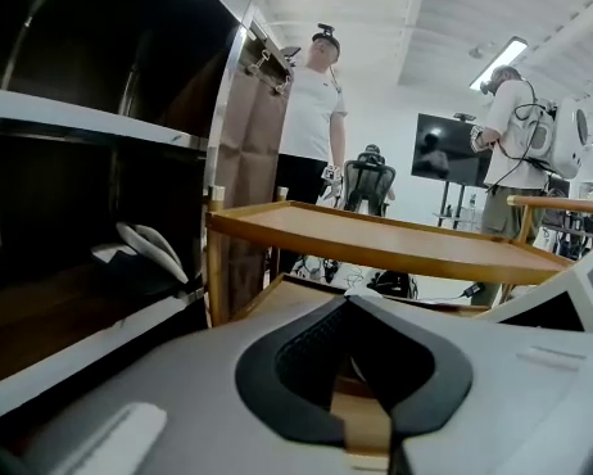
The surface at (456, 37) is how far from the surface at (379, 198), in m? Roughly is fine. 2.3
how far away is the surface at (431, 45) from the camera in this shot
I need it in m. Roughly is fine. 1.3
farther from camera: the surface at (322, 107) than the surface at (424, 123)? no
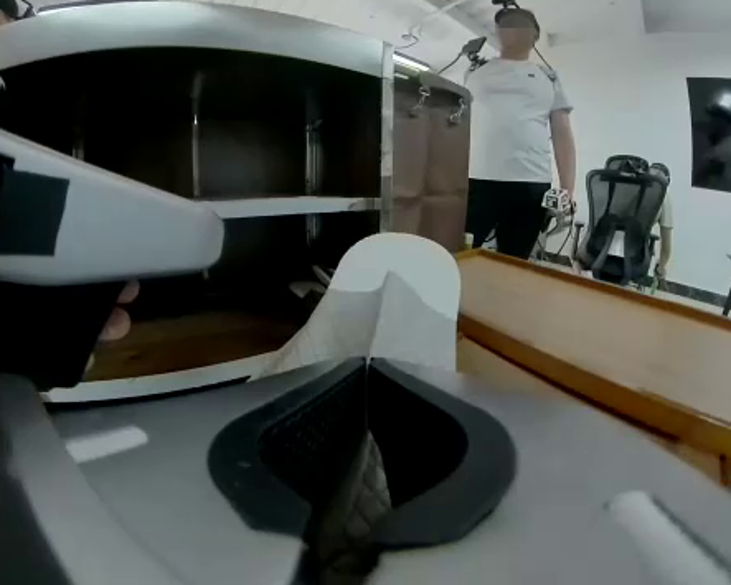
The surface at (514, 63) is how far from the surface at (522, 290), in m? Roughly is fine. 1.0
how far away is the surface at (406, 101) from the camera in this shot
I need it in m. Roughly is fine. 0.4
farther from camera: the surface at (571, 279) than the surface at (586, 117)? no
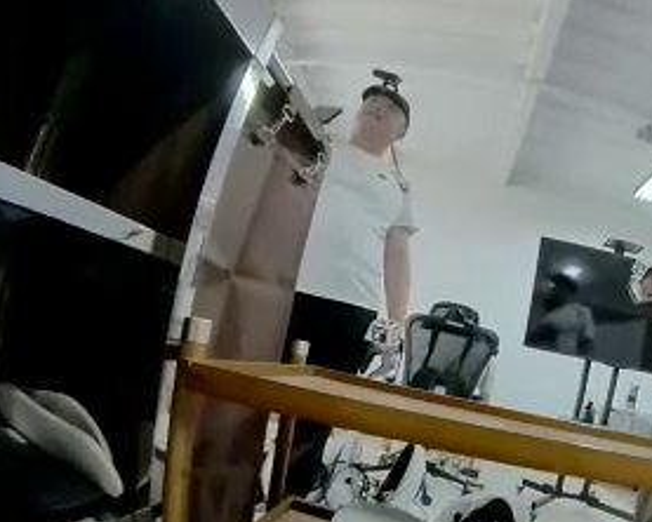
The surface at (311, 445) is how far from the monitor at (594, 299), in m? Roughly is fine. 1.8
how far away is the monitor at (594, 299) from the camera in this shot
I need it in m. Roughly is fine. 1.7
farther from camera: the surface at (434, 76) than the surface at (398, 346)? yes
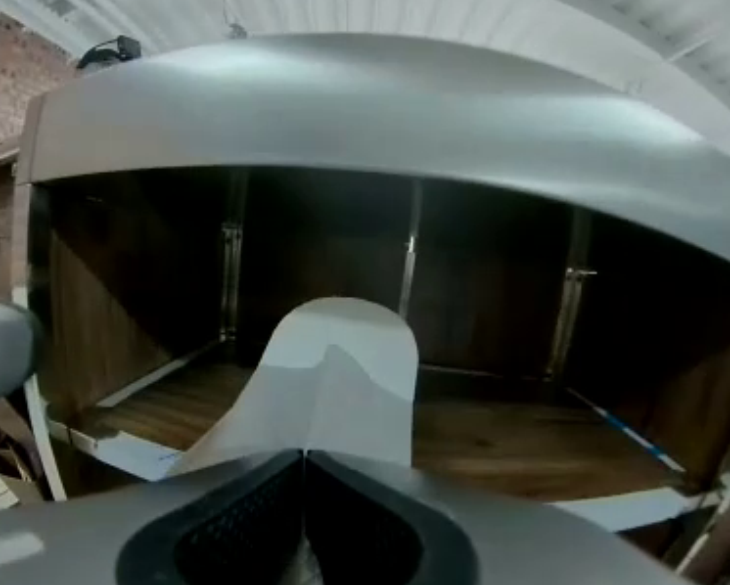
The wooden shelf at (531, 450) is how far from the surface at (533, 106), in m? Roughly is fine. 0.3
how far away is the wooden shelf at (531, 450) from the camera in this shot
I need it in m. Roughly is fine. 0.3
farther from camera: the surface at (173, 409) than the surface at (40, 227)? yes
